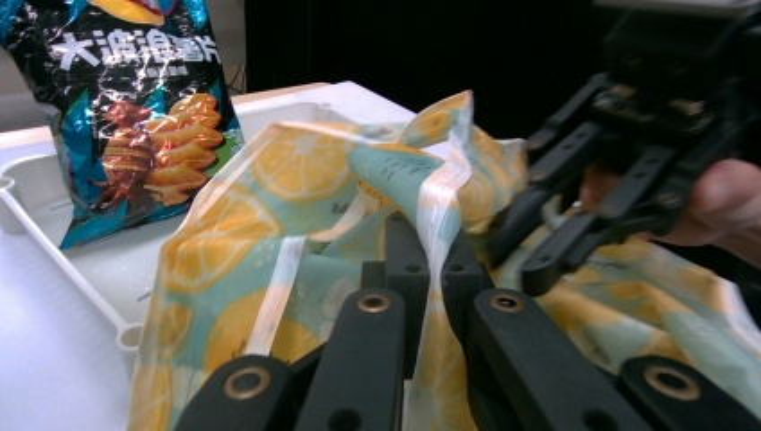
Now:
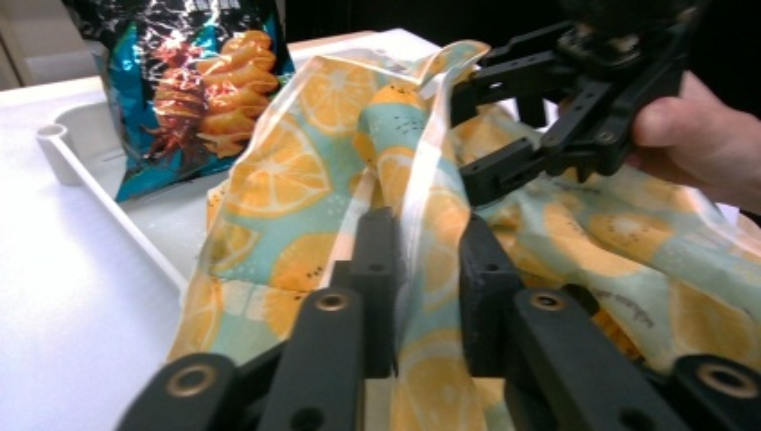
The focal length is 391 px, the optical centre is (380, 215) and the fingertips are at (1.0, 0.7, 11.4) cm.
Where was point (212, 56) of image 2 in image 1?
[161, 117]
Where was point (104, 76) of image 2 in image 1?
[56, 134]
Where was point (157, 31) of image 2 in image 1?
[108, 96]
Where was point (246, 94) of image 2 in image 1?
[192, 149]
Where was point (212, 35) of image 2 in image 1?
[161, 98]
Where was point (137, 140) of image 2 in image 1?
[85, 192]
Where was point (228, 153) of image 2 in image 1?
[174, 202]
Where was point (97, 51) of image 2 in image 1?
[50, 112]
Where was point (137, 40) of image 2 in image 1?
[89, 104]
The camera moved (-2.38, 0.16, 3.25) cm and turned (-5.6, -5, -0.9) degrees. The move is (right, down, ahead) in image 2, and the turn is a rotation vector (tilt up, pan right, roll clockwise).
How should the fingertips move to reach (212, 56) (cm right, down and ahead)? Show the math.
In image 1: (161, 117)
Lens distortion: small
Corrected for the turn = (161, 117) rotated by (5.6, 5, 0.9) degrees = (200, 77)
Disparity in y = 77 - 56 = 21 px
Pixels from centre = 77 - 215 = -138 px
Depth = (focal length * move down - pixels from centre * move ahead) / disparity = (391 * 0.16 - (-138) * 3.25) / 21 = (62.56 - (-448.5)) / 21 = 511.06 / 21 = 24.3 cm
Right of the camera = (x - centre x) * depth / focal length = (212 - 380) * 24.3 / 391 = -10.4 cm
Down from the camera = (y - centre y) * depth / focal length = (56 - 215) * 24.3 / 391 = -9.9 cm
From the fingertips = (right, down, depth) - fingertips = (-10.4, -9.9, 24.3) - (1.0, 0.7, 11.4) = (-11.4, -10.6, 12.9) cm
Between the fingers? no
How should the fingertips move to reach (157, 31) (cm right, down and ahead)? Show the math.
In image 1: (108, 96)
Lens distortion: small
Corrected for the turn = (108, 96) rotated by (5.6, 5, 0.9) degrees = (150, 57)
Disparity in y = 57 - 31 = 26 px
Pixels from centre = 57 - 215 = -158 px
Depth = (focal length * move down - pixels from centre * move ahead) / disparity = (391 * 0.16 - (-158) * 3.25) / 26 = (62.56 - (-513.5)) / 26 = 576.06 / 26 = 22.2 cm
Right of the camera: about -12.9 cm
Down from the camera: about -10.6 cm
From the fingertips = (right, down, depth) - fingertips = (-12.9, -10.6, 22.2) - (1.0, 0.7, 11.4) = (-13.9, -11.3, 10.8) cm
Between the fingers? no
